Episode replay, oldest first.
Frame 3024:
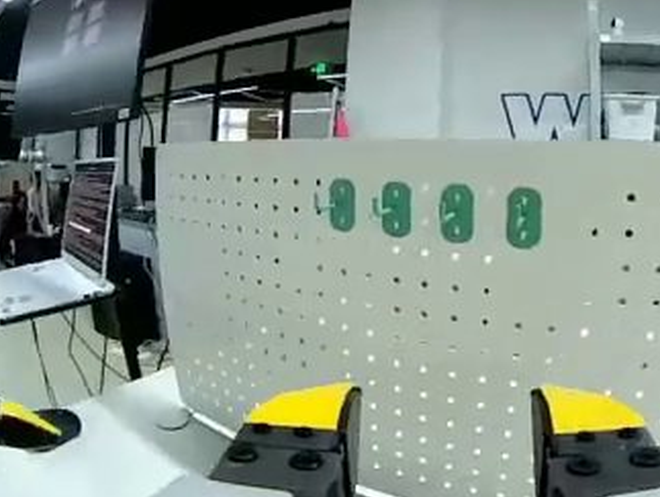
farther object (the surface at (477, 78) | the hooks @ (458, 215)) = The surface at (477, 78).
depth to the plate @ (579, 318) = 27.5 centimetres.
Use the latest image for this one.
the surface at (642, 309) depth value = 24.7 centimetres.
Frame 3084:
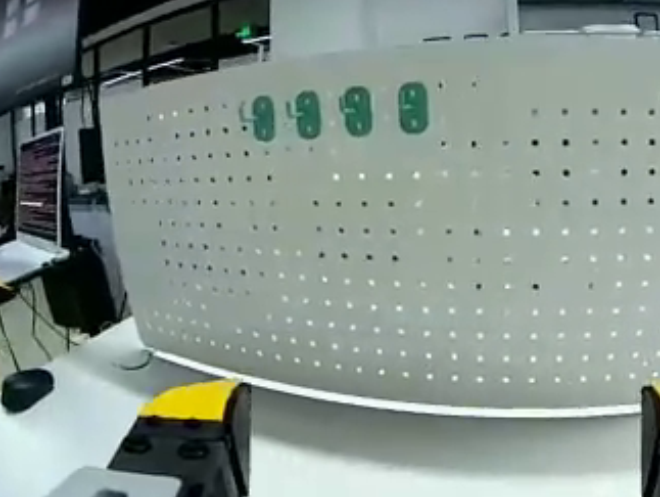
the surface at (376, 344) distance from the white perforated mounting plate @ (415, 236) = 12.7 centimetres.
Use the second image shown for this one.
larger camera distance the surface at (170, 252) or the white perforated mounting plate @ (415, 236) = The surface at (170, 252).
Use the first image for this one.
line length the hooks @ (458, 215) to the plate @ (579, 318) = 12.0 centimetres.
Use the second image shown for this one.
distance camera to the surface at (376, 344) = 43.8 centimetres.
